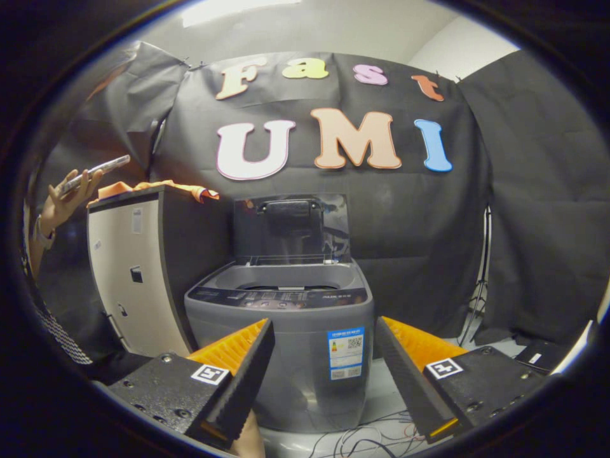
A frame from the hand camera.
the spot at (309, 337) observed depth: 234 mm
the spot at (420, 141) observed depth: 711 mm
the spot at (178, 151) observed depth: 688 mm
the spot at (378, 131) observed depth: 706 mm
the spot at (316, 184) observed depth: 694 mm
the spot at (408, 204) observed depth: 702 mm
